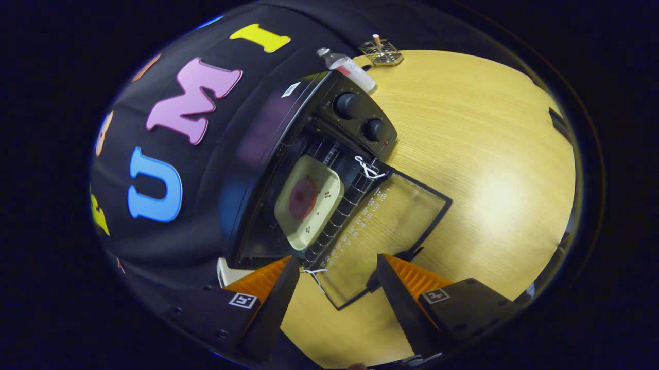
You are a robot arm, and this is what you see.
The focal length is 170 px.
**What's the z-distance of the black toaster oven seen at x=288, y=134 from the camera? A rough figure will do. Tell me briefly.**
Maybe 151 millimeters.

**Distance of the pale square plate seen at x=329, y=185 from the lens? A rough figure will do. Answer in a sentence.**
It's about 236 millimeters away.

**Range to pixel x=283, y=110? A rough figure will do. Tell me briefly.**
Somewhere near 173 millimeters.

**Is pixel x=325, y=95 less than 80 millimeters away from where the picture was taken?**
No.

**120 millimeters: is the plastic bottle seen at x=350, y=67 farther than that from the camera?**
Yes.

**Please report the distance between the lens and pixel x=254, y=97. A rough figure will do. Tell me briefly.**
Roughly 507 millimeters from the viewpoint.

